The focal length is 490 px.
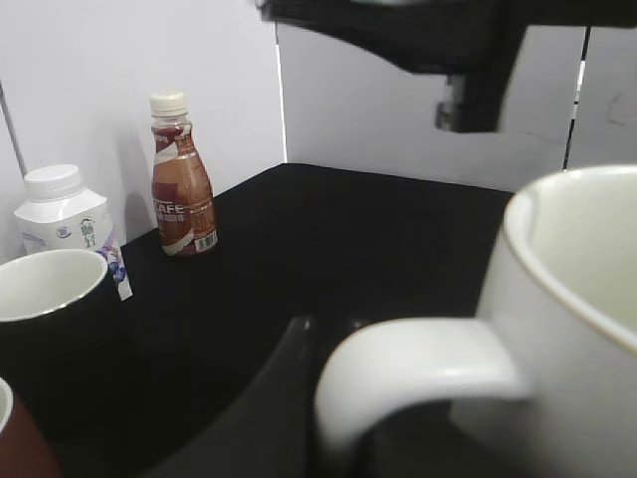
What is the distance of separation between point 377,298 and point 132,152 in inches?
12.08

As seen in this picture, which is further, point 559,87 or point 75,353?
point 559,87

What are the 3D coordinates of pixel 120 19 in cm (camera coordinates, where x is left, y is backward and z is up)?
(19.6, -48.9, 20.1)

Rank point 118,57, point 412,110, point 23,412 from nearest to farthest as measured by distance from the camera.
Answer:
1. point 23,412
2. point 118,57
3. point 412,110

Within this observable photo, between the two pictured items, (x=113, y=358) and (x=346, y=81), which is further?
(x=346, y=81)

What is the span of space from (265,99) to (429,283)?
1.353 feet

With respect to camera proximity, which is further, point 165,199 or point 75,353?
point 165,199

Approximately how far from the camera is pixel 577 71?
1.834 feet

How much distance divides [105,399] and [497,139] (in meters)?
0.528

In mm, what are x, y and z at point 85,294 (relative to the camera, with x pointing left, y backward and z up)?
(139, -294, -43)

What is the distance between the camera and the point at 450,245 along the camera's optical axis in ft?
1.665

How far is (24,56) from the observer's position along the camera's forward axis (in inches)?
16.26

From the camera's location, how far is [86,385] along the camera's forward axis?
303 mm

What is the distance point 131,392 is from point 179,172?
0.710 ft

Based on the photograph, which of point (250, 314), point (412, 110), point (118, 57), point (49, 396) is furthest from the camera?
point (412, 110)

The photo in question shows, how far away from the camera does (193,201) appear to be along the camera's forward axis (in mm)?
482

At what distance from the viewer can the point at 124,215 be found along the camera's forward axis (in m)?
0.532

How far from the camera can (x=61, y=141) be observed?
17.97 inches

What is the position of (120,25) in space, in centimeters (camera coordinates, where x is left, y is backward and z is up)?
(19.6, -49.0, 19.5)

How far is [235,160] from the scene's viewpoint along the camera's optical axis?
2.250ft

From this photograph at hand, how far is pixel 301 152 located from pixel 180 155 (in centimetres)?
33.4

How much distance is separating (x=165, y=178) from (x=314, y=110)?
0.334 m

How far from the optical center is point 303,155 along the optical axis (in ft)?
2.576
